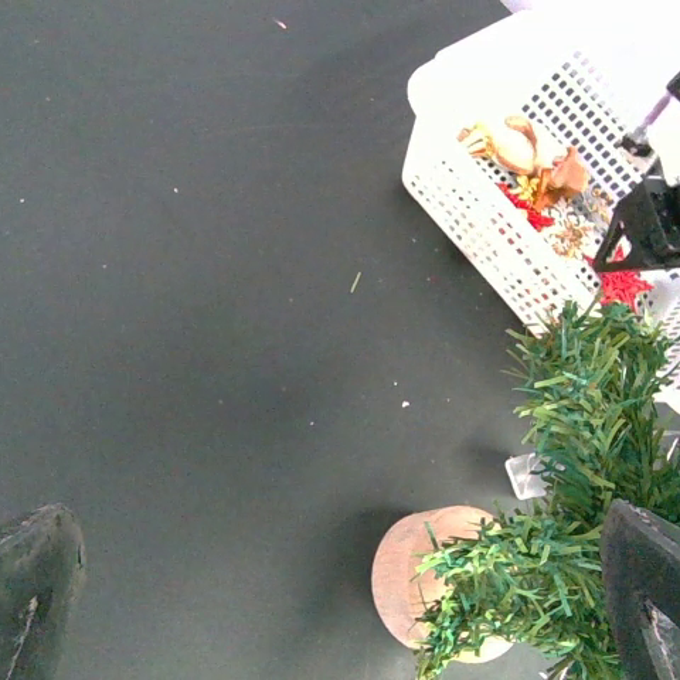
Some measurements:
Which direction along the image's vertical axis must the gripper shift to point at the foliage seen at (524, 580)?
down
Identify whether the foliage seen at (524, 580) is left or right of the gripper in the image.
right
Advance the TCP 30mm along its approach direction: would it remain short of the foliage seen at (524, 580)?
yes
